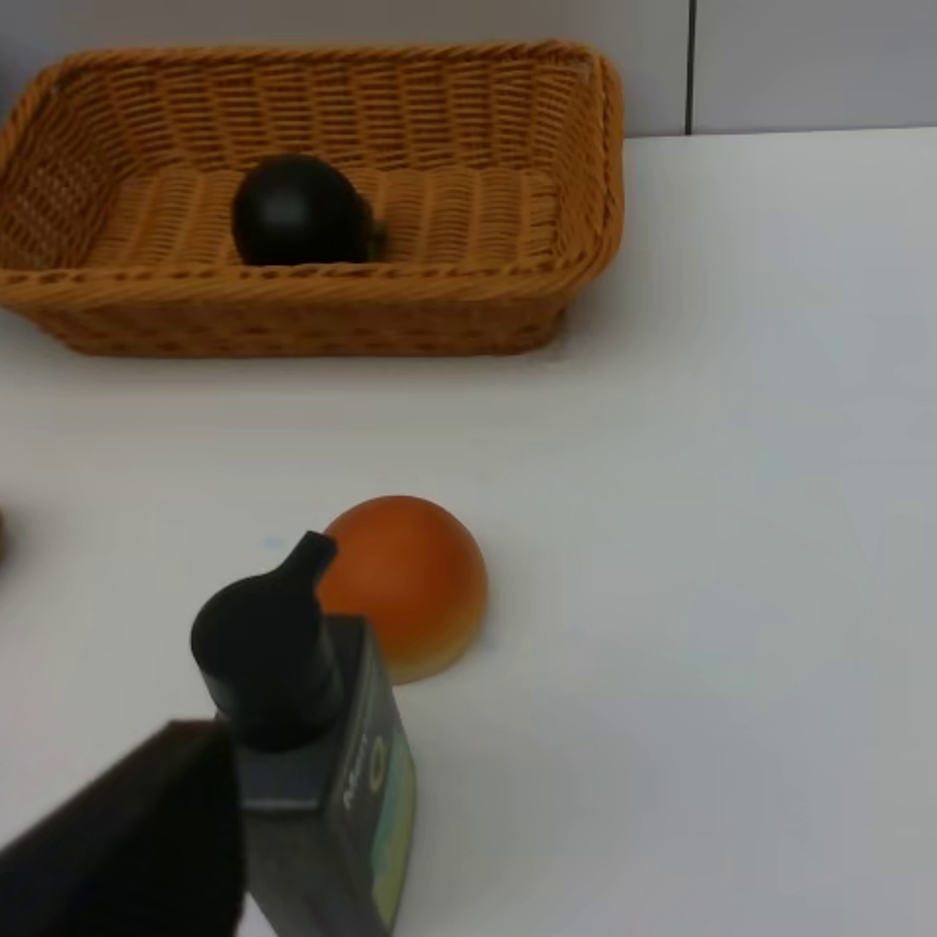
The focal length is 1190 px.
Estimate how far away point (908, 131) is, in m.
0.673
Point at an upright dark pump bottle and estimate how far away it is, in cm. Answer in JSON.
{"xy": [313, 764], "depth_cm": 29.4}
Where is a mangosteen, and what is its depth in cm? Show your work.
Pixel: (299, 209)
Edge pixels: (232, 212), (367, 206)
Apparent size = √((367 − 232)² + (212 − 206)²) = 135 px
Actual size ≈ 6.0 cm
Depth = focal length × actual size / apparent size = 1190 × 6.0 / 135 = 52.9 cm
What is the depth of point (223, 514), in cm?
48.7
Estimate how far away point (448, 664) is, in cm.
43.3
